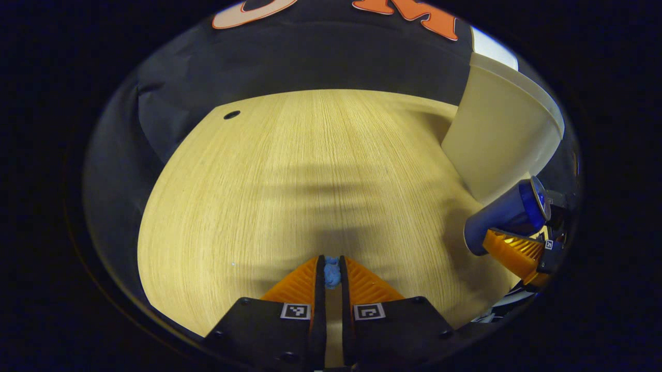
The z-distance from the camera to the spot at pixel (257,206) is 20 centimetres.
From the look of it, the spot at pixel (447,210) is 20 centimetres from the camera.
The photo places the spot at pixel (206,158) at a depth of 26 centimetres.
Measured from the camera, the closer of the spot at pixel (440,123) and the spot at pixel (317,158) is the spot at pixel (317,158).
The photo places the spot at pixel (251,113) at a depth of 35 centimetres.
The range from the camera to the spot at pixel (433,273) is 15 centimetres.
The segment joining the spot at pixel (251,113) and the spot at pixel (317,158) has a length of 26 centimetres.
